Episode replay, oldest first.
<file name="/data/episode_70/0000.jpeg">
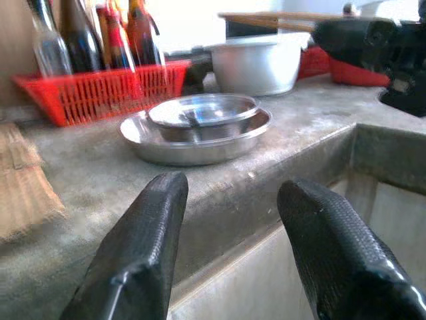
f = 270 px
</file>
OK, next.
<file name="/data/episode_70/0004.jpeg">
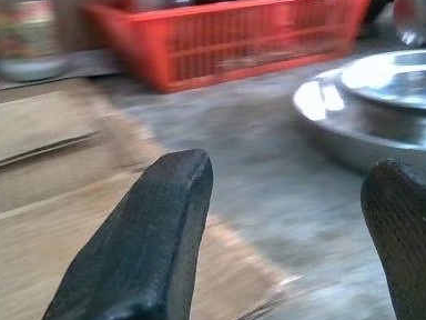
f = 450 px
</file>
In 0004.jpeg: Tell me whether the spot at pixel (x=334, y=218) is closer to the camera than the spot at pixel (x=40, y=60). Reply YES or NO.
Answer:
YES.
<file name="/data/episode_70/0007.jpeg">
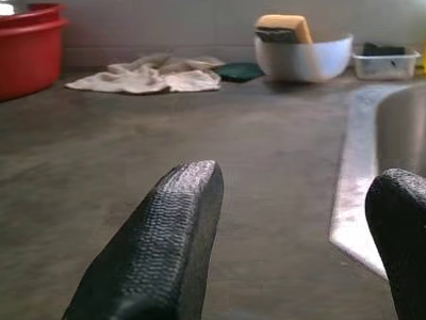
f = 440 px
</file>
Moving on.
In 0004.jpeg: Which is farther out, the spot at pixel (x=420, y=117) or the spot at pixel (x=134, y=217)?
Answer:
The spot at pixel (x=420, y=117).
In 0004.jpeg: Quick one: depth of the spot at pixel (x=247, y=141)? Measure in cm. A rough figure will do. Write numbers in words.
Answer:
Thirty-two centimetres.
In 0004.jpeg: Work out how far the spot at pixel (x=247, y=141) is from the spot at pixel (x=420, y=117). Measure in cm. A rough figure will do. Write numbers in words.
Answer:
Twelve centimetres.
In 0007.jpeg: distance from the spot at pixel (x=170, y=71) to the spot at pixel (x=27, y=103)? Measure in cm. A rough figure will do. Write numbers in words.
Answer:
Twenty centimetres.
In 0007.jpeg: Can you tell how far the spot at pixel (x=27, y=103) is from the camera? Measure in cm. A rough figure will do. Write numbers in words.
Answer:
Fifty-nine centimetres.
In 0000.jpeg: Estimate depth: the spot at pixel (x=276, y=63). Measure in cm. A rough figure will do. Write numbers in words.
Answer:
Fifty-five centimetres.
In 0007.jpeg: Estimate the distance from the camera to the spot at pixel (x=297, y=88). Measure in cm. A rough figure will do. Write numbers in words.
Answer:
Fifty-four centimetres.
